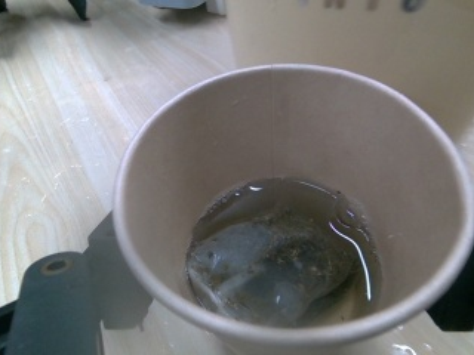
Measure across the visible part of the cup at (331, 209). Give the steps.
Real span ≈ 7.1 cm
Opposite edges: (114, 209), (473, 209)
Span in pixels = 473 − 114 = 359 px
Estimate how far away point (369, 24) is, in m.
0.103
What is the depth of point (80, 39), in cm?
31.1
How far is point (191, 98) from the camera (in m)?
0.086
